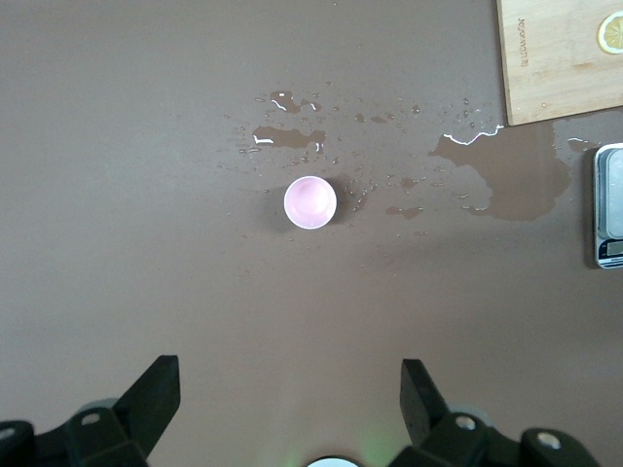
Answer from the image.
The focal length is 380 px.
fingertip distance (the pink cup @ x=310, y=201) (centimetres): 44.2
